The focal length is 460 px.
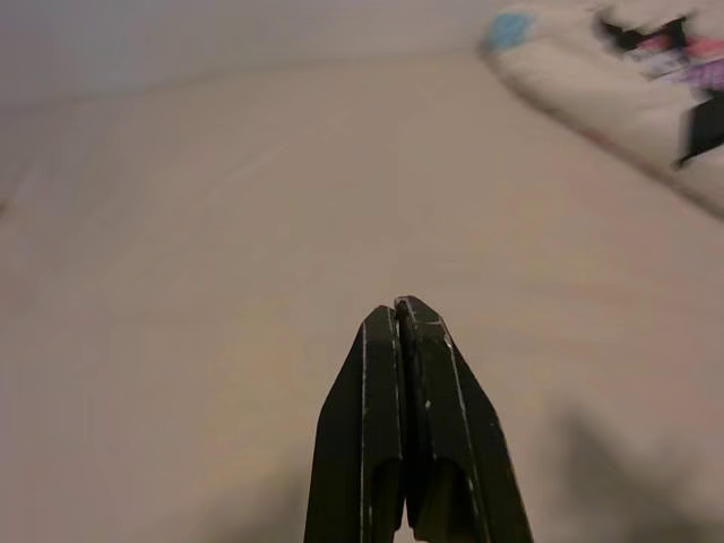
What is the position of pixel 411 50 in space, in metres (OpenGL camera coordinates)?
(0.092, 0.439, -0.923)

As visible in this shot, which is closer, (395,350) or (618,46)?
(395,350)

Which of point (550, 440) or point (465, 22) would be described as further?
point (465, 22)

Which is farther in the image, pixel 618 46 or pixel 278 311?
pixel 618 46

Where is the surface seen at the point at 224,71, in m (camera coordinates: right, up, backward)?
(-0.273, 0.389, -0.904)

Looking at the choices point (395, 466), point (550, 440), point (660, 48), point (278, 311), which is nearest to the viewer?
point (395, 466)

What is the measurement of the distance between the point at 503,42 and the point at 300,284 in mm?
642

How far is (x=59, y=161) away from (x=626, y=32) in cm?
103.4

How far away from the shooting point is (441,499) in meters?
0.067

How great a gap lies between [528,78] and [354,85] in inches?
11.94

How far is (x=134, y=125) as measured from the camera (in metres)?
0.820

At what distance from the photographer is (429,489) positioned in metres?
0.066

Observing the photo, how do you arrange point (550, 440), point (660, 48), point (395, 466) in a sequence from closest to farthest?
point (395, 466) → point (550, 440) → point (660, 48)

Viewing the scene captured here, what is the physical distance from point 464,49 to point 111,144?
2.265 feet

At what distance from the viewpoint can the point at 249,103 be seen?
82.0cm

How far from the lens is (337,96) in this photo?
2.691 ft

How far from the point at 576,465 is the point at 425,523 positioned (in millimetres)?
391

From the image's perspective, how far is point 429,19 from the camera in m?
0.885

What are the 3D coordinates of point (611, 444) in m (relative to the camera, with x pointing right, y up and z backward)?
(0.217, -0.152, -0.407)

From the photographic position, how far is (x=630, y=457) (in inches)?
15.78

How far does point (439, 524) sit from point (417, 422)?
1.5cm

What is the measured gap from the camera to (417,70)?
2.880ft

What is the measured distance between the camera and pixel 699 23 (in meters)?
0.851
